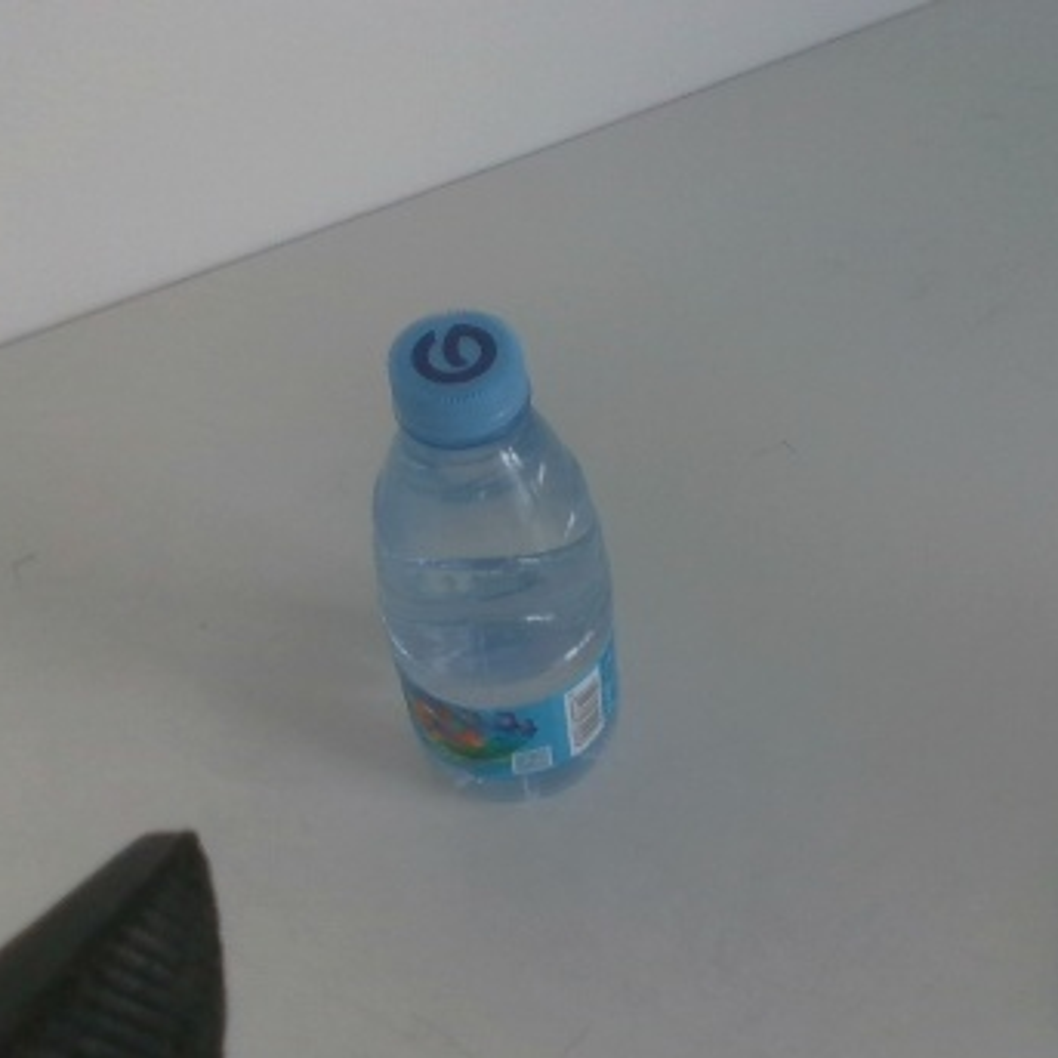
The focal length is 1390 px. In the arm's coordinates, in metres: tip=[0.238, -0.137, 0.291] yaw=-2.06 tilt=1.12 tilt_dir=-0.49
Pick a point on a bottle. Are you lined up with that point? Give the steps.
Bottle: pixel (498, 572)
Going straight down, the gripper lands: below the image
Offset right in the image ≈ -0.037 m
Offset up in the image ≈ 0.182 m
Image right, in the arm's axes = (cos(yaw), sin(yaw)) = (cos(-2.06), sin(-2.06)) = (-0.470, -0.883)
Image up, in the arm's axes = (-sin(yaw), cos(yaw)) = (0.883, -0.470)
Move = offset right · image right + offset up · image up = -0.037 · (-0.470, -0.883) + 0.182 · (0.883, -0.470) = (0.178, -0.053) m
New position = tip + move = (0.238, -0.137) + (0.178, -0.053) = (0.416, -0.190) m
Distance to move = √(0.178² + (-0.053)²) = 0.186 m
Lined up (within 0.02 m)? 0.186 ≥ 0.02, so no
